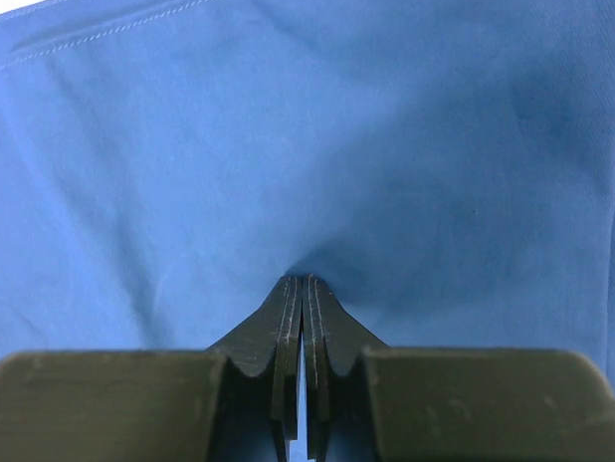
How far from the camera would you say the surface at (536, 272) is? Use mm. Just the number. 148
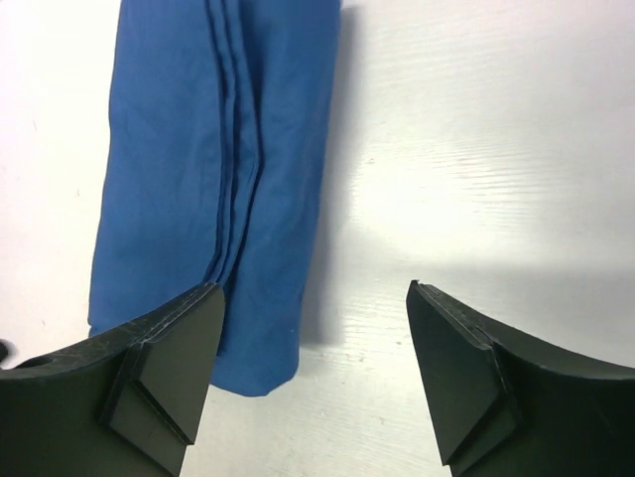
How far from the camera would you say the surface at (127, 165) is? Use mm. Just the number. 333
